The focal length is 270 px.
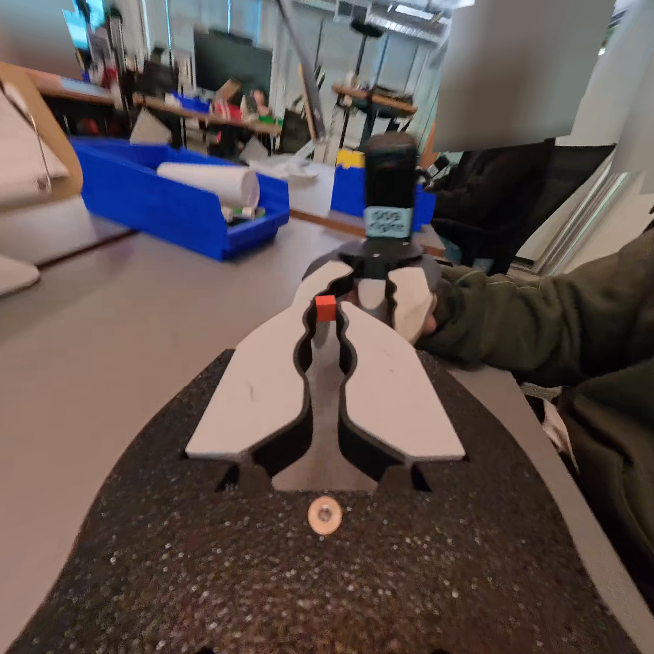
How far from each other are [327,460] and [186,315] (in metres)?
0.221

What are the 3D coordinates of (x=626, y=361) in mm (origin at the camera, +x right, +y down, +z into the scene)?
(328, 38, 301)

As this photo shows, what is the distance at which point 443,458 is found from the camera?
6.2cm

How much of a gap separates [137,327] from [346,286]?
8.66 inches

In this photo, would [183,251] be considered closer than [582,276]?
No

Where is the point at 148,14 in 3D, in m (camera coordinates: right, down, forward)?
(-3.258, -5.681, 4.994)

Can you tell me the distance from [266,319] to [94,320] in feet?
0.559

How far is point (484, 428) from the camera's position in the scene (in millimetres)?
68

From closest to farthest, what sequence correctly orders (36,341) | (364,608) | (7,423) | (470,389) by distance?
(364,608), (7,423), (36,341), (470,389)

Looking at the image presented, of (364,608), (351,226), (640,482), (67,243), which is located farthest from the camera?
(351,226)

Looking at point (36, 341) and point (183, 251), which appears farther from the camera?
point (183, 251)

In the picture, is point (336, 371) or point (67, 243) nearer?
point (336, 371)

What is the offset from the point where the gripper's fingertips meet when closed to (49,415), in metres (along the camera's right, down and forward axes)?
(-0.196, 0.073, 0.051)

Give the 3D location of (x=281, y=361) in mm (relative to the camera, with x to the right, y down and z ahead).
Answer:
(-15, 11, 89)

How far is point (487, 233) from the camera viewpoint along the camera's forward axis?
972mm

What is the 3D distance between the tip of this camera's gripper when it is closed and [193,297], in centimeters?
25.8

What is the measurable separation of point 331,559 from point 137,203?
1.711 ft

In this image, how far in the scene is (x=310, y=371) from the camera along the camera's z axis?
0.282 meters

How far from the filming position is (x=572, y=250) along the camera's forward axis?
124.10 inches

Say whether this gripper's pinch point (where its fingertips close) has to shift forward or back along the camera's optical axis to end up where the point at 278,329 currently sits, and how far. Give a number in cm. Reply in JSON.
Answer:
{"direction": "back", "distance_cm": 3.9}

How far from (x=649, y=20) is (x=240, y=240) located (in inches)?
174.54

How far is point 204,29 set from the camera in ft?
16.151

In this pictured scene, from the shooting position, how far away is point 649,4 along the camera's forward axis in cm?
240.0

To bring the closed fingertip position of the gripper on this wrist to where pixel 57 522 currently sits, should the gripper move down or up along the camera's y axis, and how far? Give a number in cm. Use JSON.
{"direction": "down", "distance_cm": 11.8}

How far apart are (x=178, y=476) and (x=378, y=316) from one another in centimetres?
19.1

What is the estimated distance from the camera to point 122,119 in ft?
9.879

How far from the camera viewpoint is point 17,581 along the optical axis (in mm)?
131
